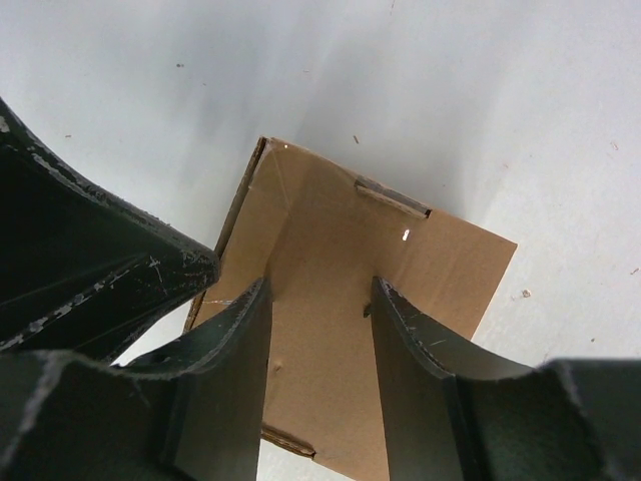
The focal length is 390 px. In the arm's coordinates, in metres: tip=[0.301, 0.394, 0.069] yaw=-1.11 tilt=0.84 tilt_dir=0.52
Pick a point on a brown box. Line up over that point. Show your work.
Brown box: pixel (312, 225)
Spot straight below the gripper: (321, 287)
Gap right in the picture: about -0.003 m
Gap up in the picture: about 0.024 m
Picture right, in the arm's axes = (cos(yaw), sin(yaw)) = (cos(-1.11), sin(-1.11)) = (0.445, -0.896)
Picture up, in the arm's axes = (-sin(yaw), cos(yaw)) = (0.896, 0.445)
Move = gap right * picture right + gap up * picture up = -0.003 * (0.445, -0.896) + 0.024 * (0.896, 0.445) = (0.020, 0.013) m
New position = tip + move = (0.301, 0.394) + (0.020, 0.013) = (0.321, 0.407) m
Distance to move = sqrt(0.020^2 + 0.013^2) = 0.024 m
Lined up before the move (within 0.02 m)? 0.024 >= 0.02, so no
